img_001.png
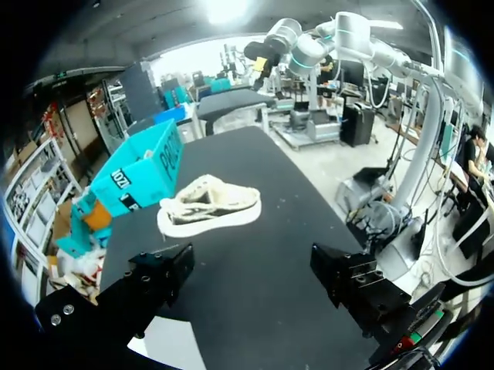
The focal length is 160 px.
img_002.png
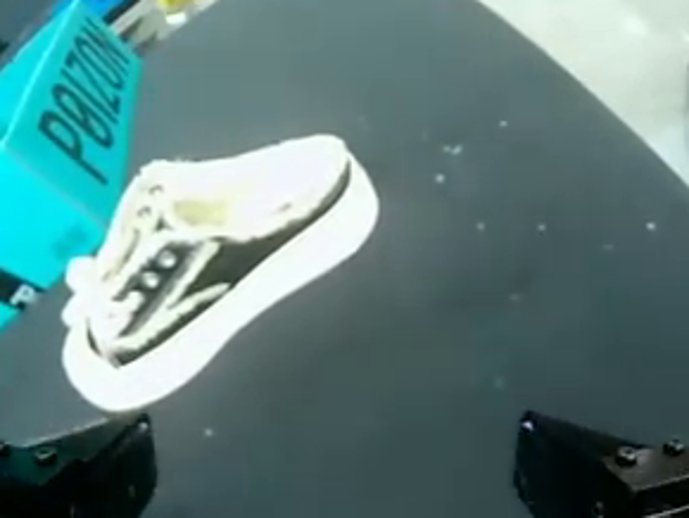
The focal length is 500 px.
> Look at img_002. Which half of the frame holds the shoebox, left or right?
left
